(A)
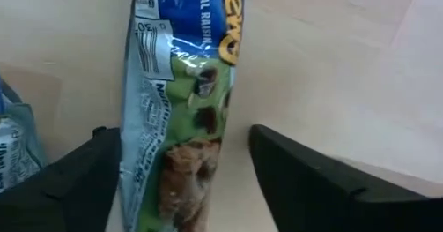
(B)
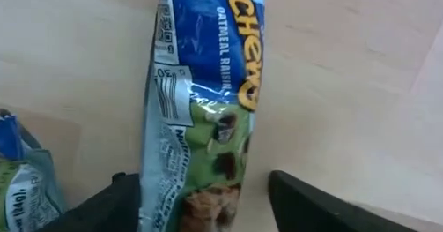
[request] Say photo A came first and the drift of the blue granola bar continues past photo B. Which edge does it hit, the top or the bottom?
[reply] the bottom
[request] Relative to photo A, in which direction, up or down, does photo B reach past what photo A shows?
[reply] up
